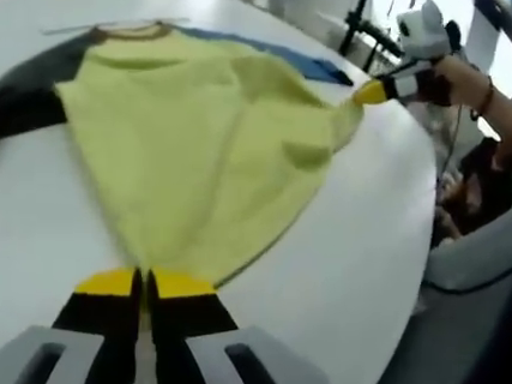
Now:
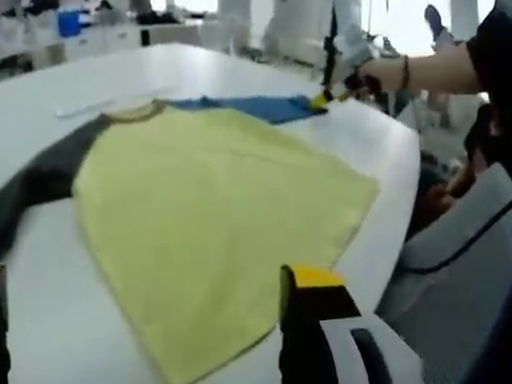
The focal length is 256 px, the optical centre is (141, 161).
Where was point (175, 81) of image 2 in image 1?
[180, 13]
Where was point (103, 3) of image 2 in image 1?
out of view
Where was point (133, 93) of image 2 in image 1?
[137, 15]
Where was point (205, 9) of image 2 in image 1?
out of view
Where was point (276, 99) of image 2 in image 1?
[298, 54]
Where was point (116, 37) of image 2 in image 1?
out of view
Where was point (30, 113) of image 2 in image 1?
[11, 26]
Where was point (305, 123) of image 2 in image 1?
[330, 87]
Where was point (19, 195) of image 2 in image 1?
out of view
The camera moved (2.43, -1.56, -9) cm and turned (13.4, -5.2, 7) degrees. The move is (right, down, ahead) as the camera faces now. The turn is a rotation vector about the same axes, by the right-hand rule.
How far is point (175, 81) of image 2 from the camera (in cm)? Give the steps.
Match in image 1: (180, 13)
Lens distortion: too large to triangulate
Estimated depth ~ 66.2 cm
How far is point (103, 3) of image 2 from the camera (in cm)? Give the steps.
Match in image 1: out of view, so can't triangulate
Estimated depth ~ 409.6 cm
